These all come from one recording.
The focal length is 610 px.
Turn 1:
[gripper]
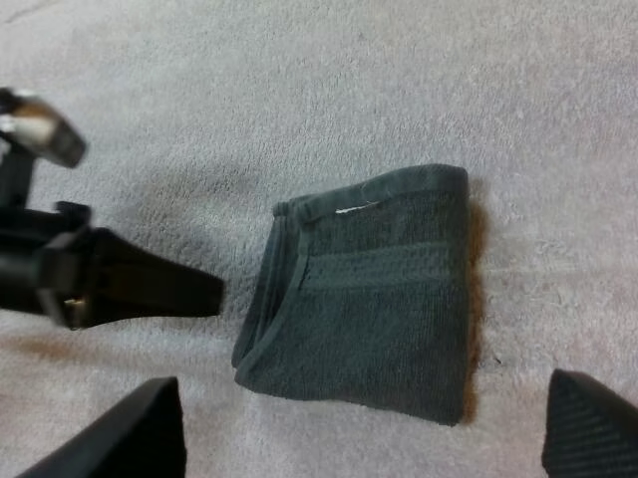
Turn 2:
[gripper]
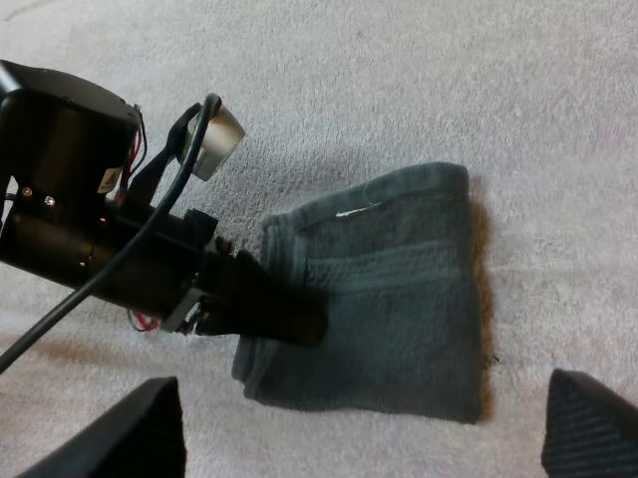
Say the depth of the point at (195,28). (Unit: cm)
Somewhere near 54 cm.

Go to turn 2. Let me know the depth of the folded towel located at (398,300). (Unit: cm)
It's about 37 cm away.

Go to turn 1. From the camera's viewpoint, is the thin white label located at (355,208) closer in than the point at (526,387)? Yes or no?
No.

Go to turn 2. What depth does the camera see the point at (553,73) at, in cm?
38 cm or so.

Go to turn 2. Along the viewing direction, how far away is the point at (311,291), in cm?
Around 40 cm.

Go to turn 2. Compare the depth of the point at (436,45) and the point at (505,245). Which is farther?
The point at (436,45), by depth.

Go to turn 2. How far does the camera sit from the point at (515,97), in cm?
I'd estimate 39 cm.

